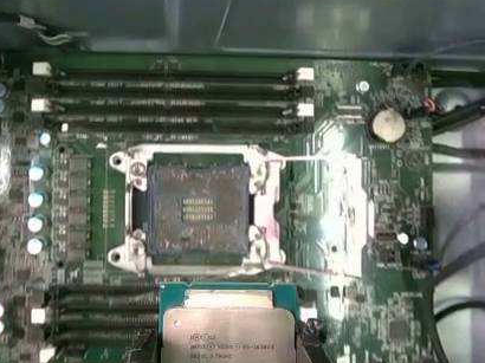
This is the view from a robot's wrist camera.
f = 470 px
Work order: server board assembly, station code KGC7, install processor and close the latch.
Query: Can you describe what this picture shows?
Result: A processor is held at the bottom edge of the view, over a green computer motherboard with an open, empty CPU socket and black memory slots above and below it.
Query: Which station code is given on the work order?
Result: KGC7
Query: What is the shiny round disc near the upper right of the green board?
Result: It is a coin cell battery.
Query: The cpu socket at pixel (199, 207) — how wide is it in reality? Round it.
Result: ~8 centimeters.
